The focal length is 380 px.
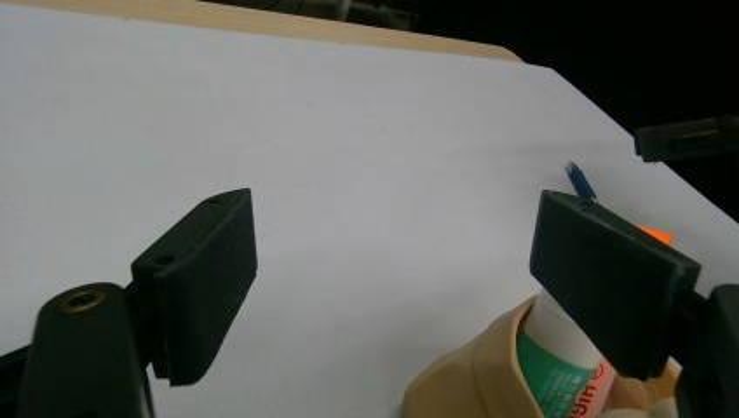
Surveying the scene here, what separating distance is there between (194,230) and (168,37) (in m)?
0.296

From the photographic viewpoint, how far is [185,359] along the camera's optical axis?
0.068 m

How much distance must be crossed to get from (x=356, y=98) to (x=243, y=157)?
0.447 ft

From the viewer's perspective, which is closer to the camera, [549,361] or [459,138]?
[549,361]

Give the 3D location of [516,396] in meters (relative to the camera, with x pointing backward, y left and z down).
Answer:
(-0.116, -0.045, 0.058)

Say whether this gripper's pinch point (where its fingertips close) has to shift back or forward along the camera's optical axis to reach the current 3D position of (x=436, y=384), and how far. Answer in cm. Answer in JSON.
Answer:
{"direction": "forward", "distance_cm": 3.9}

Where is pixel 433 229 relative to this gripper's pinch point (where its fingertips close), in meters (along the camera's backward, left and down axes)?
(-0.153, -0.035, 0.012)

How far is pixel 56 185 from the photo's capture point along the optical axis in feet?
0.619

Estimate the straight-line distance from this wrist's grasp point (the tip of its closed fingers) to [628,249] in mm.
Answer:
56

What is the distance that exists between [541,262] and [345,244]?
0.461 ft

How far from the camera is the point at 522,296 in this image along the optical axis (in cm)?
25.2

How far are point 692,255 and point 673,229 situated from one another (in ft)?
0.107

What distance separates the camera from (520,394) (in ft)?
0.377

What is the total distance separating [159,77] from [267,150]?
9.8 centimetres

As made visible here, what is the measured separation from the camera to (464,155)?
342mm

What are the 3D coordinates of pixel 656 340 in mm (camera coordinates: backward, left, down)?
(-72, -55, 25)

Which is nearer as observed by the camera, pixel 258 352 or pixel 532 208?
pixel 258 352

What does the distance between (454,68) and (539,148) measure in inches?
5.80

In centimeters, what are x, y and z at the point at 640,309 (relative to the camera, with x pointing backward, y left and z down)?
(-7.5, -5.4, 2.0)

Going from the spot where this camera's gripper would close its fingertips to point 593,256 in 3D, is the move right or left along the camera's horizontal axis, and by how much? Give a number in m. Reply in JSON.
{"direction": "right", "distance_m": 0.041}

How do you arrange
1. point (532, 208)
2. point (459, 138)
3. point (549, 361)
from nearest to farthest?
point (549, 361), point (532, 208), point (459, 138)

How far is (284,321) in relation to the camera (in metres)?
0.185

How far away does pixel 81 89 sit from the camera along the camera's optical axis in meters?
0.235

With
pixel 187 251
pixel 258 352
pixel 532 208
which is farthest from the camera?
pixel 532 208

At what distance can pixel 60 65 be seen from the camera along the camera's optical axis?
242mm

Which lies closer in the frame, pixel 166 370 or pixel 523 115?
pixel 166 370

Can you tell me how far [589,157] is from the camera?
43.6 centimetres
